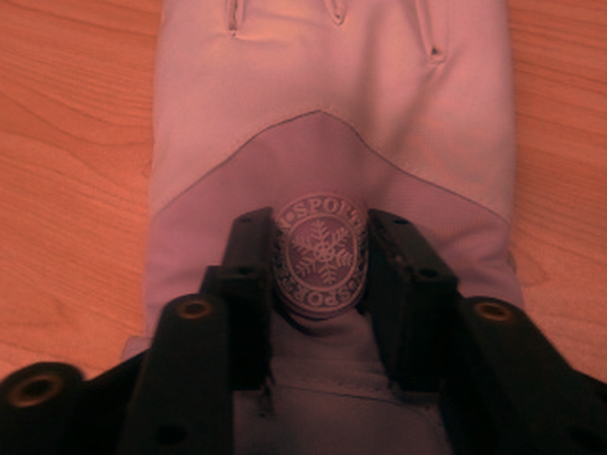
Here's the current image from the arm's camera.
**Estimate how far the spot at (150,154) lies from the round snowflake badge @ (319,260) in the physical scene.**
0.085m

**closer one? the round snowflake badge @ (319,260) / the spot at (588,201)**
the round snowflake badge @ (319,260)

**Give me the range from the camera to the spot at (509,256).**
0.112m

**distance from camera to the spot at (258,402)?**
0.080m

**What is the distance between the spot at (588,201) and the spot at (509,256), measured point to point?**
0.041m

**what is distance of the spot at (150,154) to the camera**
0.145m

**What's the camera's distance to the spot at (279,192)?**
0.095m

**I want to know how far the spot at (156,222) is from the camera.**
0.101m

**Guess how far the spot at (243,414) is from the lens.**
0.080m

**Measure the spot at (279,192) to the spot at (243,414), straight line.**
0.048m

